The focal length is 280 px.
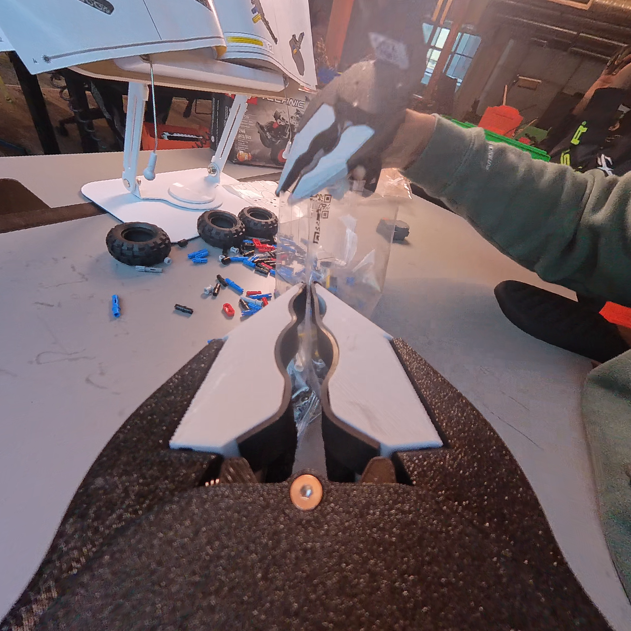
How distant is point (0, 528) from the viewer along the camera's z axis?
0.132 m

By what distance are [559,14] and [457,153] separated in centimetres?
682.9

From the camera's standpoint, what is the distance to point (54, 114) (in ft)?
6.859

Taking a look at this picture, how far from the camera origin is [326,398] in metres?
0.076

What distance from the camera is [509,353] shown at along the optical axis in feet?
1.111

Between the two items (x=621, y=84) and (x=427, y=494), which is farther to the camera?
(x=621, y=84)

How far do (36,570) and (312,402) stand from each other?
0.501 ft

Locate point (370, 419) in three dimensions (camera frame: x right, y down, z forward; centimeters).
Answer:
(1.4, 2.6, 7.0)

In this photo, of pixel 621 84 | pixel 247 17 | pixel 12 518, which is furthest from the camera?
pixel 621 84

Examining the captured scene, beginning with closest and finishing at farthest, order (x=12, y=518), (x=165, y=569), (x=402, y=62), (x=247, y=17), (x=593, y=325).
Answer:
(x=165, y=569) → (x=12, y=518) → (x=402, y=62) → (x=247, y=17) → (x=593, y=325)

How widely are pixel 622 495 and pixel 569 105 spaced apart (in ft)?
18.286

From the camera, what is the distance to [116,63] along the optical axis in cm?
22.2

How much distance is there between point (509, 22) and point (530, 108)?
5.038 feet

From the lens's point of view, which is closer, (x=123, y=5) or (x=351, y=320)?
(x=351, y=320)

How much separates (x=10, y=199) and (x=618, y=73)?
3108 millimetres

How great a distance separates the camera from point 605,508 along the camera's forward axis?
0.216 m

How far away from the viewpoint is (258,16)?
0.293 m

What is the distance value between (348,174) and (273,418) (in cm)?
29.0

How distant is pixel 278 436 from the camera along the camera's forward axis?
70 mm

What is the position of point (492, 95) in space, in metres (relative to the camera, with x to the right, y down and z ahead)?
(2.925, -3.618, 4.630)

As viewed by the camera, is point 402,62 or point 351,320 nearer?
point 351,320

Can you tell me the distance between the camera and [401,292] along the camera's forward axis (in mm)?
378

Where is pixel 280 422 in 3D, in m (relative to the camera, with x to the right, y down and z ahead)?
(-0.009, 0.027, 0.070)
